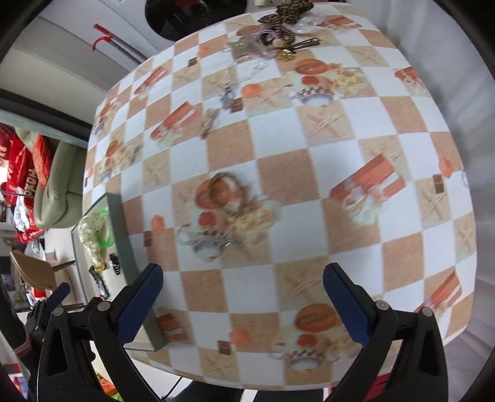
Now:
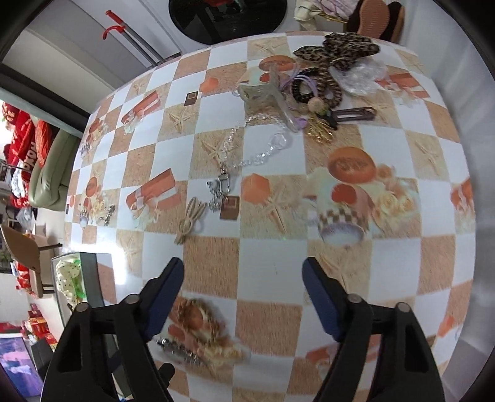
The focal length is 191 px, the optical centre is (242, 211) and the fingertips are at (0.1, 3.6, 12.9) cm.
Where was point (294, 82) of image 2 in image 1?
[262, 36]
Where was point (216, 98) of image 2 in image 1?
[211, 57]
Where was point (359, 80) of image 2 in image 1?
[304, 26]
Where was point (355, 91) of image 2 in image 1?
[302, 31]
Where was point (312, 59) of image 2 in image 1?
[270, 22]
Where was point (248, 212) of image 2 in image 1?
[249, 103]
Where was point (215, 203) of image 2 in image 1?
[225, 105]
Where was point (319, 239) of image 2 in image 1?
[302, 104]
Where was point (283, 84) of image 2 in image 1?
[255, 39]
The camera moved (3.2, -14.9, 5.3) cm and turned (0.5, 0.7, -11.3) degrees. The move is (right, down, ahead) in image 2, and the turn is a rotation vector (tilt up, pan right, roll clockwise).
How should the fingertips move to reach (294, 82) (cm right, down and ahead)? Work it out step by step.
Match in image 1: (262, 36)
Lens distortion: too large to triangulate
Depth: about 18.8 cm
Right of the camera: about 6.4 cm
Down from the camera: about -15.7 cm
From the fingertips = (right, down, depth) - fingertips = (6.4, -15.7, 18.8) - (0.1, 3.6, 12.9) = (6.3, -19.3, 5.9) cm
Between the fingers? no
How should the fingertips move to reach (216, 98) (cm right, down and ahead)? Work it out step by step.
Match in image 1: (211, 57)
Lens distortion: too large to triangulate
Depth: about 22.5 cm
Right of the camera: about -3.5 cm
Down from the camera: about -15.3 cm
From the fingertips = (right, down, depth) - fingertips = (-3.5, -15.3, 22.5) - (0.1, 3.6, 12.9) = (-3.6, -18.9, 9.6) cm
Between the fingers? no
